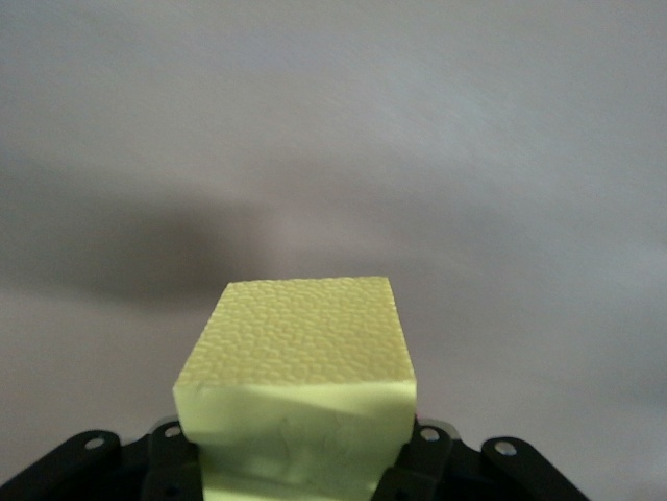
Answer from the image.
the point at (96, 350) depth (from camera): 10 inches
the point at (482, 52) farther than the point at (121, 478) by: 5 inches
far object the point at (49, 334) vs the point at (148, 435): The point at (49, 334)
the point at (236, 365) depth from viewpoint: 4 inches
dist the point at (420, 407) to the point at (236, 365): 10 inches
